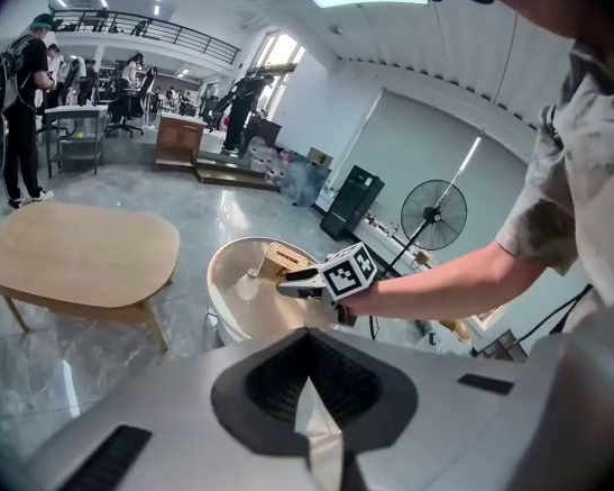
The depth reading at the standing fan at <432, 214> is 1.62 m.
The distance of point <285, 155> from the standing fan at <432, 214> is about 2.65 m.
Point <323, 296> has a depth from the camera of 0.31 m.
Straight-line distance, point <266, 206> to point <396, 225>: 2.04 m.
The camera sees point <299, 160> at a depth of 2.73 m.
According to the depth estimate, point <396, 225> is 2.51 m from the camera.
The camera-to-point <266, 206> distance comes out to 2.41 m.
